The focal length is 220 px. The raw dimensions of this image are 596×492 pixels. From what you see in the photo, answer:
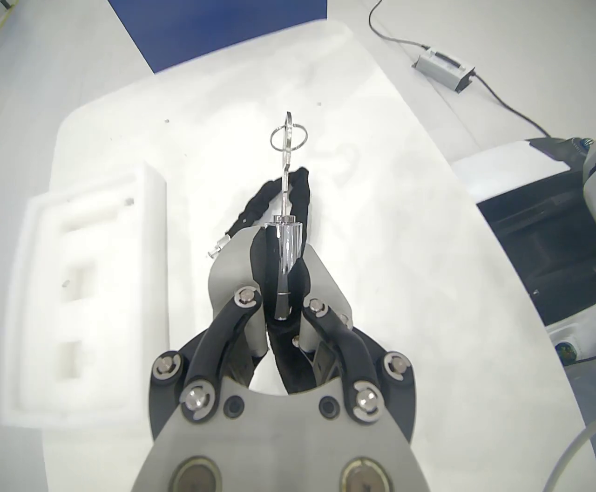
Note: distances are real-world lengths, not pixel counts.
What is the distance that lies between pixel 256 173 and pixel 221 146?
7.9 centimetres

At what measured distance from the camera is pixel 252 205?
0.924 ft

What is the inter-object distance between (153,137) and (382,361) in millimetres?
445

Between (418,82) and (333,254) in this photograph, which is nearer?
(333,254)

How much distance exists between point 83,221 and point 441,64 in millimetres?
1580

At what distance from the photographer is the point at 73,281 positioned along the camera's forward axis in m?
0.259

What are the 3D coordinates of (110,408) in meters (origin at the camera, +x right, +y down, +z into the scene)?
(-0.170, 0.154, 0.202)

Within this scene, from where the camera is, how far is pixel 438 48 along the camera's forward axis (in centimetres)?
107.2

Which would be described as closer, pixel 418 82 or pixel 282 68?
pixel 282 68

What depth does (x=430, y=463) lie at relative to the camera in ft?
0.615

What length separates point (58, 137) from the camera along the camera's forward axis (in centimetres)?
39.8

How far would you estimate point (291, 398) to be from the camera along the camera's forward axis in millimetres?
61

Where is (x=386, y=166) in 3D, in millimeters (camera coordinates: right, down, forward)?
(135, -111, 292)

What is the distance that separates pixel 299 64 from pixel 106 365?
510 mm

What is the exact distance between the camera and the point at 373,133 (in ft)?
1.017

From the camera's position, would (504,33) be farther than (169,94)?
Yes

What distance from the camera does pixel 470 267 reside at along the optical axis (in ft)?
0.786

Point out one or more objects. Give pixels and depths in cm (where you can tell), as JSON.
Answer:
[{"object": "key", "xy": [285, 177]}, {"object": "chrome lock cylinder", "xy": [288, 254], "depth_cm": 11.2}, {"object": "foam tray", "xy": [156, 196], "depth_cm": 29.8}]
